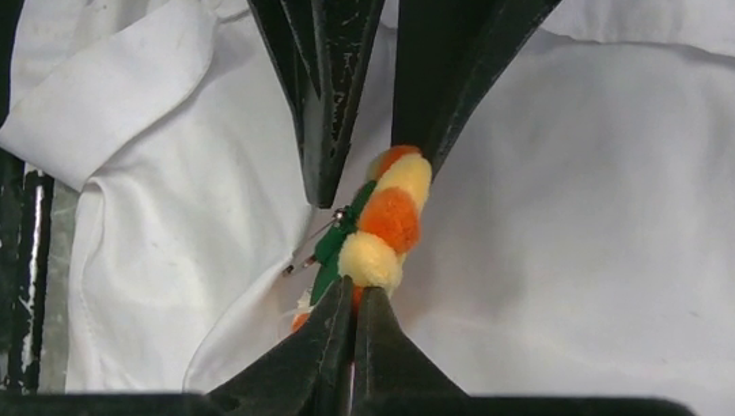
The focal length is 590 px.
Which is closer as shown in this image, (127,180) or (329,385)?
(329,385)

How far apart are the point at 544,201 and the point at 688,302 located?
60 millimetres

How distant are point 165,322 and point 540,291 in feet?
0.46

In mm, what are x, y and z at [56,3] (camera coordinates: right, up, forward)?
(-139, 91, 267)

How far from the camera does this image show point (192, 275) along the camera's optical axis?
0.753 feet

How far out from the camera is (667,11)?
22.0 cm

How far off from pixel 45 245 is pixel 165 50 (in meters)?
0.10

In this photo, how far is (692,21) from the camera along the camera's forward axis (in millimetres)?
217

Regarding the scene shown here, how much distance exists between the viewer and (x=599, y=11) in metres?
0.22

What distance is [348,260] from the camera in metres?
0.14

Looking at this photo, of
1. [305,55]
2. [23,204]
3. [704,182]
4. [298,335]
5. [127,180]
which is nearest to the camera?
[298,335]

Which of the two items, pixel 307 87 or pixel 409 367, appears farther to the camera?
pixel 307 87

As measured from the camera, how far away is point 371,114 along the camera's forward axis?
0.742ft

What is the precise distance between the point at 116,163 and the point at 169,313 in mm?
64

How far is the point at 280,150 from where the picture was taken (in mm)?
232

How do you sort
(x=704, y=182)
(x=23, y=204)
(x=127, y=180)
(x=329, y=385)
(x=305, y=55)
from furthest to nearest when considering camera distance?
(x=23, y=204)
(x=127, y=180)
(x=704, y=182)
(x=305, y=55)
(x=329, y=385)

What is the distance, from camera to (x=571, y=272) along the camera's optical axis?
20.9 centimetres

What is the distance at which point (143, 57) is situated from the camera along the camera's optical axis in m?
0.24

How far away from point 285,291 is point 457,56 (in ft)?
0.36

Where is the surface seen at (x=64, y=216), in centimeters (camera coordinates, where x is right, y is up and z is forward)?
(-13.1, -0.4, 25.6)

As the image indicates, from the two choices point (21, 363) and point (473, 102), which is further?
point (21, 363)

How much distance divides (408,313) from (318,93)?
0.313 ft

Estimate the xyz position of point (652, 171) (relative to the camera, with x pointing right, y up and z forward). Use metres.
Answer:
(0.103, 0.013, 0.211)
